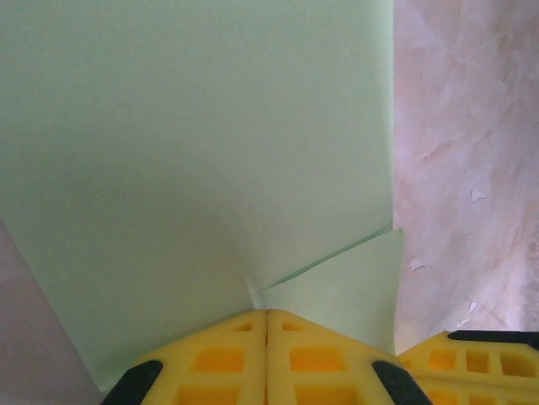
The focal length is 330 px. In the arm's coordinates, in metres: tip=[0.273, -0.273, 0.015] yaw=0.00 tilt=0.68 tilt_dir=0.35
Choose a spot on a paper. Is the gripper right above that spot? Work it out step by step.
Paper: pixel (195, 149)
Where the gripper would land: (263, 324)
Gap right in the picture: about -0.019 m
Gap up in the picture: about 0.050 m
Picture right, in the arm's axes = (cos(yaw), sin(yaw)) = (cos(0.00), sin(0.00)) = (1.000, 0.000)
Picture up, in the arm's axes = (-sin(yaw), cos(yaw)) = (0.000, 1.000)
Move = gap right * picture right + gap up * picture up = -0.019 * (1.000, 0.000) + 0.050 * (0.000, 1.000) = (-0.019, 0.050) m
Target = tip + move = (0.273, -0.273) + (-0.019, 0.050) = (0.254, -0.223) m
Distance to move = sqrt((-0.019)^2 + 0.050^2) = 0.053 m
Lined up (within 0.02 m)? 0.053 >= 0.02, so no
